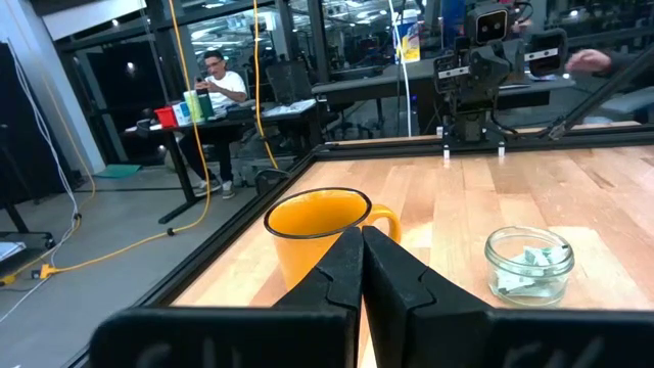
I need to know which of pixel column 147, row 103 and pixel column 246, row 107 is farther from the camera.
Pixel column 147, row 103
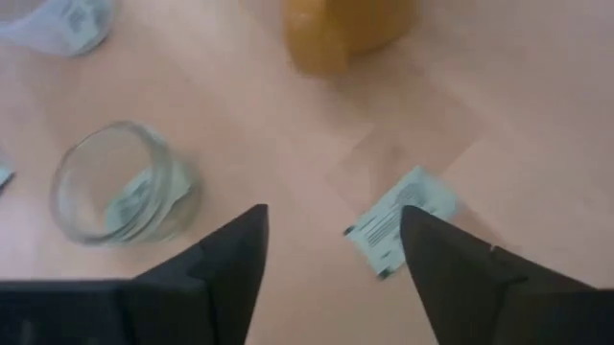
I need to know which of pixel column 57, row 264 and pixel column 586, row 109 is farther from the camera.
Pixel column 57, row 264
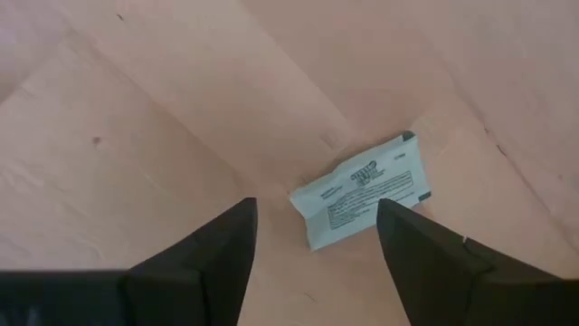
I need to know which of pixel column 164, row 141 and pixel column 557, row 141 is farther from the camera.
Pixel column 557, row 141
